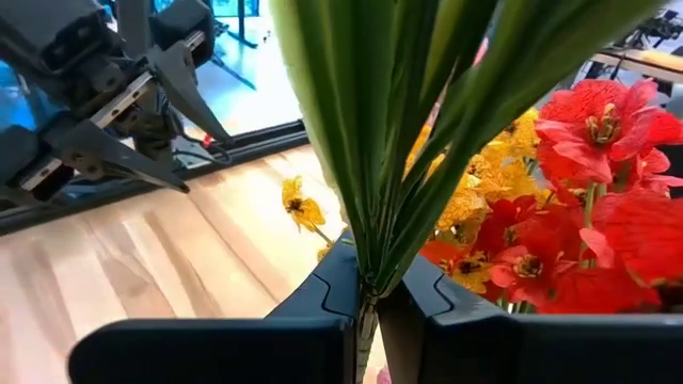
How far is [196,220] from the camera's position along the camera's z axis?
51.8cm

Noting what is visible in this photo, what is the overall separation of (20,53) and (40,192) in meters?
0.09

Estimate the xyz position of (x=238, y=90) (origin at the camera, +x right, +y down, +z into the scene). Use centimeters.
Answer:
(-94.8, -92.3, 322.7)

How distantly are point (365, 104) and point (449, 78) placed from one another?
0.72 inches

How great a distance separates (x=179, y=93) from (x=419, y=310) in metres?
0.24

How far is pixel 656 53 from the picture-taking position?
232.9 cm

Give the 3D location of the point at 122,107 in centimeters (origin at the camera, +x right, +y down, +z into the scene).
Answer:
(-15.8, -6.0, 25.0)

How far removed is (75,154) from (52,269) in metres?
0.29

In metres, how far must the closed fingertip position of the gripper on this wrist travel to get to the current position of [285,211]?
0.46

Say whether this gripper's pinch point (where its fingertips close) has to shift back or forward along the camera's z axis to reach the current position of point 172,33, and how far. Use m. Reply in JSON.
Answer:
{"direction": "forward", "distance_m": 0.144}

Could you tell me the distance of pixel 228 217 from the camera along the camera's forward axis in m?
0.53

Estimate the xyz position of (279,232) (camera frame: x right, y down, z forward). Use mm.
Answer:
(-92, 64, 521)

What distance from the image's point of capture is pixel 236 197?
573 millimetres

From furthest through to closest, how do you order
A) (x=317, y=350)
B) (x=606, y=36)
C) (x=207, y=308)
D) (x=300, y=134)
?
(x=300, y=134) → (x=207, y=308) → (x=606, y=36) → (x=317, y=350)

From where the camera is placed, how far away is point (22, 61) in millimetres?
214

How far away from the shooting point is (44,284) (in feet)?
1.31

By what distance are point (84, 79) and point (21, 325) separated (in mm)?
296

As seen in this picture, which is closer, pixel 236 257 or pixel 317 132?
pixel 317 132

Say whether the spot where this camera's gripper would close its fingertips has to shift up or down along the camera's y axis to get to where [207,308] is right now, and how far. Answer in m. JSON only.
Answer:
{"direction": "down", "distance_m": 0.121}

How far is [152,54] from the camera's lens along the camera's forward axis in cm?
25.3

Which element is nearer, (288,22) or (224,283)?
(288,22)

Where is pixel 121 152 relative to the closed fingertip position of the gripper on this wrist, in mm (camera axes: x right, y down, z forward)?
(-158, -43, 123)

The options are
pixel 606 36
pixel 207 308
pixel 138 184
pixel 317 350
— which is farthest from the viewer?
pixel 138 184

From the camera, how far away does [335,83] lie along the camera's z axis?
2.65 inches

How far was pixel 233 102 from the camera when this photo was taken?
2.96m

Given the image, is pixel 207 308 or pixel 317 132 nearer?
pixel 317 132

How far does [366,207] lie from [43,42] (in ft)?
0.76
